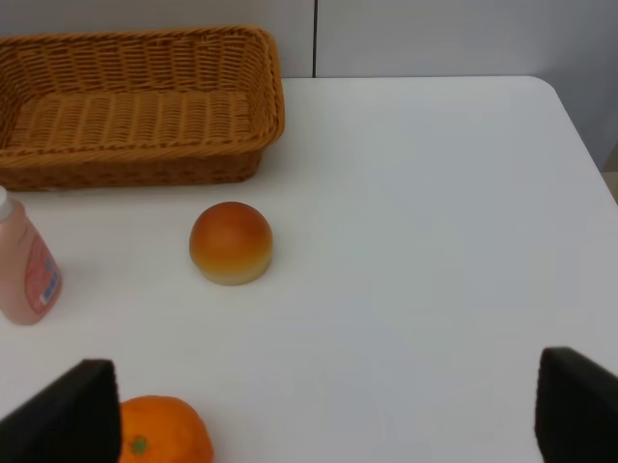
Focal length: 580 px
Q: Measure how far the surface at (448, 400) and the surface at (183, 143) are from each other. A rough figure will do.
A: I get 284 mm.
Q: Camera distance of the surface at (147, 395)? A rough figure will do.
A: It's about 364 mm away.
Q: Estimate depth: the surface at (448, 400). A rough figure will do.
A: It's 394 mm away.
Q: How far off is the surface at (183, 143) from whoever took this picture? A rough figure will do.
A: The camera is 479 mm from the surface at (183, 143).
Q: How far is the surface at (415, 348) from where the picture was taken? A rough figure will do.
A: It's about 422 mm away.
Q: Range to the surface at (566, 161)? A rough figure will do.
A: Maybe 563 mm.
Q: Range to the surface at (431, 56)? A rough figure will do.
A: The surface at (431, 56) sits about 644 mm away.
